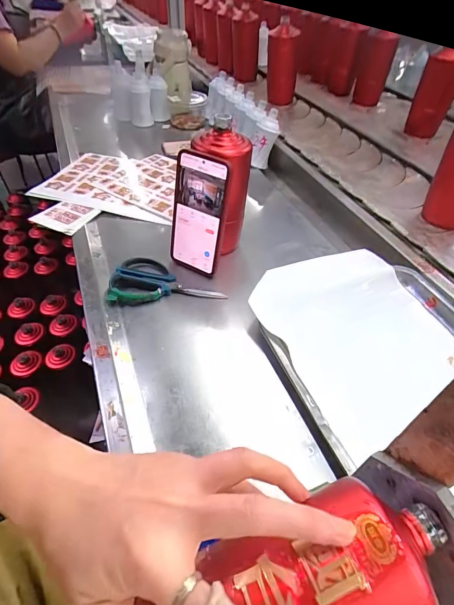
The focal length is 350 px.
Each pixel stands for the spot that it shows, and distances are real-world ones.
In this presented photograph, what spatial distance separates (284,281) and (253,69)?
1246 millimetres

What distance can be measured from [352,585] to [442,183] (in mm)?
626

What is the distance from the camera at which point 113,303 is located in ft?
1.58

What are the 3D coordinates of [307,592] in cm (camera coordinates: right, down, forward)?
(4.0, 14.6, 17.6)

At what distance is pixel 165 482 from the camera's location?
0.20 m

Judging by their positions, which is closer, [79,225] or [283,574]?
[283,574]

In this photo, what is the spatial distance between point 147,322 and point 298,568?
337 mm

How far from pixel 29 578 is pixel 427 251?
2.182 ft

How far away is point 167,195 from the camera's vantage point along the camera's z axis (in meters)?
0.70

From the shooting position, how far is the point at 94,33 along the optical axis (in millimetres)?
1618

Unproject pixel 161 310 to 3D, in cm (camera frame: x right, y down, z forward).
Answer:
(-9.1, 1.0, 48.6)

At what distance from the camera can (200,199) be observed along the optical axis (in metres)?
0.48

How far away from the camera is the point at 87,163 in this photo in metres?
0.75

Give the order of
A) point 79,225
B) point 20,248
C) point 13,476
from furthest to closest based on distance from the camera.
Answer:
point 20,248 → point 79,225 → point 13,476

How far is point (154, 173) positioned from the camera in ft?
2.53

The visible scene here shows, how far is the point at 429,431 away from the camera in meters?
0.22

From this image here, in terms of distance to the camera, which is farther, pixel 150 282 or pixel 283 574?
pixel 150 282

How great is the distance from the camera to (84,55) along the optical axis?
1.53 m

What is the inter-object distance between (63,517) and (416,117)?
3.694ft

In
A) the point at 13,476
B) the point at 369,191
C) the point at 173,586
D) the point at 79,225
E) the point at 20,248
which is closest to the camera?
the point at 173,586

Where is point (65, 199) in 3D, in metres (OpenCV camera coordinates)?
(-0.300, -0.192, 0.654)

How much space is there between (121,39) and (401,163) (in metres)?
1.33
